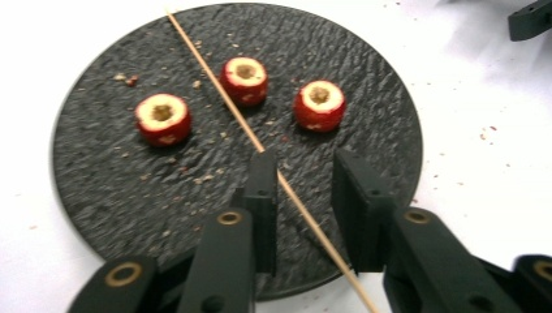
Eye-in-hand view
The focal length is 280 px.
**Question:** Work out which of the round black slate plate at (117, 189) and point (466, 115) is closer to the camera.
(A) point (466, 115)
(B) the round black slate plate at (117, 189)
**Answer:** (B) the round black slate plate at (117, 189)

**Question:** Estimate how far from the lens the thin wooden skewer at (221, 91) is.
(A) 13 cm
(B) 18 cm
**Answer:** (B) 18 cm

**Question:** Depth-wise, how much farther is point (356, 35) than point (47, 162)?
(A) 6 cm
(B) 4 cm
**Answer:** (B) 4 cm

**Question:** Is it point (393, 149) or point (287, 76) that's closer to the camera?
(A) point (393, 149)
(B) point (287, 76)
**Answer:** (A) point (393, 149)

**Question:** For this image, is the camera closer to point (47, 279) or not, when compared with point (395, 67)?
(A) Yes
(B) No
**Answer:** (A) Yes

